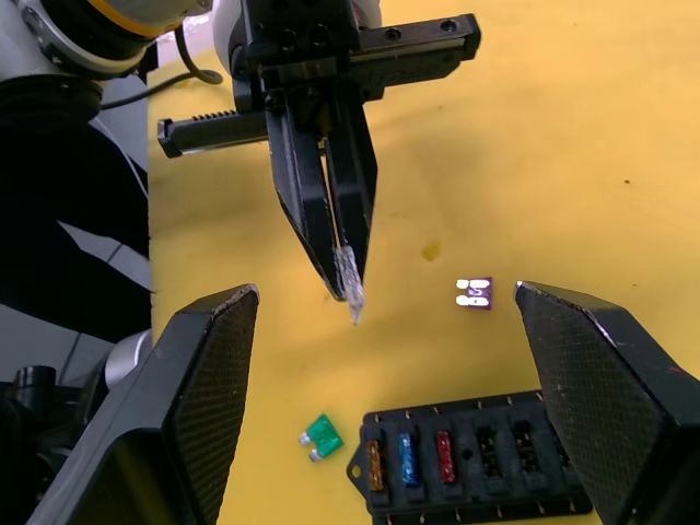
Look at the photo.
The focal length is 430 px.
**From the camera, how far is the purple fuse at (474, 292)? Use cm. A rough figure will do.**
23

